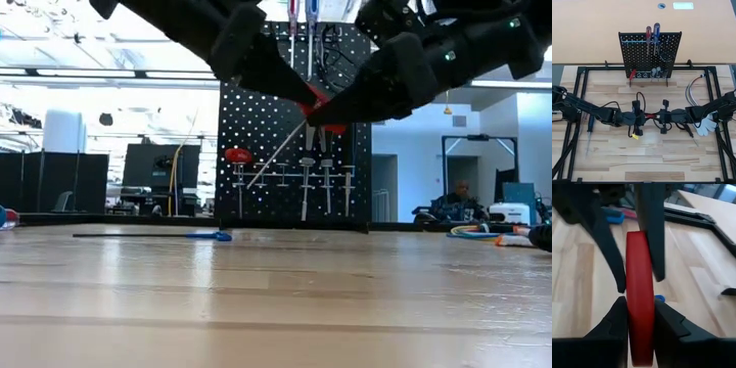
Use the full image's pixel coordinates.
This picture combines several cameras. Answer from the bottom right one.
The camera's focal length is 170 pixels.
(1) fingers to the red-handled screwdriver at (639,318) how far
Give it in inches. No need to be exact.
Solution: 1 inch
